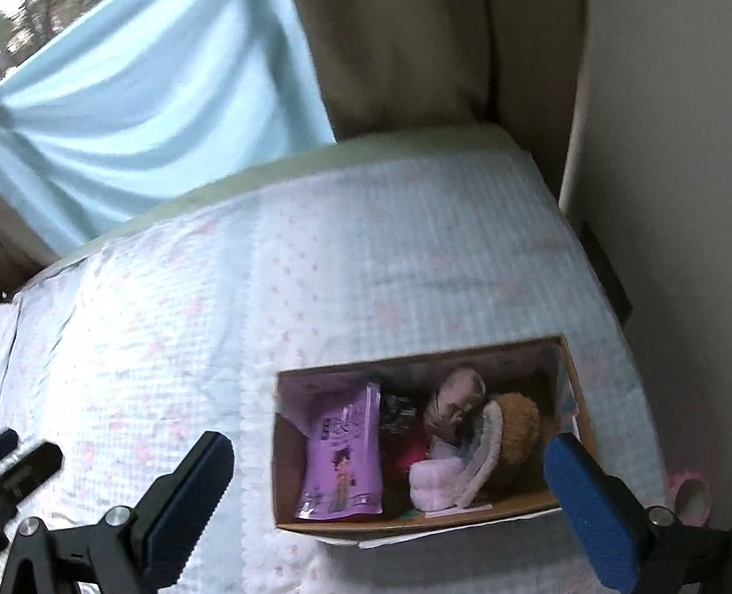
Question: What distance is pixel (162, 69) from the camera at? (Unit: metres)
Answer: The camera is separated from pixel (162, 69) by 0.734 metres.

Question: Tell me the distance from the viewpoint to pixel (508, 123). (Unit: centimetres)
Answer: From the lens, pixel (508, 123) is about 72.2 centimetres away.

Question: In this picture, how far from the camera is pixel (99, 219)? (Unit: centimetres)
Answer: Relative to the camera, pixel (99, 219) sits at a depth of 106.3 centimetres.

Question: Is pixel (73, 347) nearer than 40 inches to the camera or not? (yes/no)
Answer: yes

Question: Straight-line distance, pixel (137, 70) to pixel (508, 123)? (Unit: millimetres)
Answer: In the real scene, pixel (137, 70) and pixel (508, 123) are separated by 947 millimetres, point to point.

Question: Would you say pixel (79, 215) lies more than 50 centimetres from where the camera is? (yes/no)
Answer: yes

